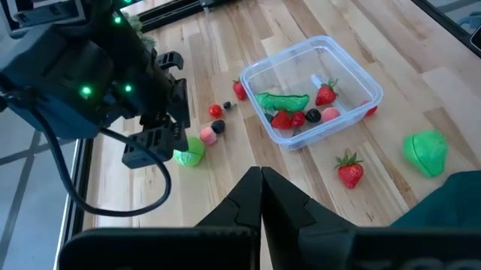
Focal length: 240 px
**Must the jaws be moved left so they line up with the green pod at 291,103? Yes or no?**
No

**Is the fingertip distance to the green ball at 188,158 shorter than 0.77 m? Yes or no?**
Yes

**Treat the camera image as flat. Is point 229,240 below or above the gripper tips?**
Point 229,240 appears below the gripper tips in the camera image.

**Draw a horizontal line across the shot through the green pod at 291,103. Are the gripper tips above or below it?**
In the shot, the gripper tips are below the green pod at 291,103.

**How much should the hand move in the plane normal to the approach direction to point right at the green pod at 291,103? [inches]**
Go 2.8 in to the right and 1.3 in down.

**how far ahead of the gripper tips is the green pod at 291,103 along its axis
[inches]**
12.3 in along the approach axis.

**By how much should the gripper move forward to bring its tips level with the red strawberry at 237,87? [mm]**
I'd say 367 mm.

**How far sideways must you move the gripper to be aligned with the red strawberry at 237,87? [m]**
Looks like 0.020 m to the left.

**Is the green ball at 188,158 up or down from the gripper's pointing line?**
You'd move down.

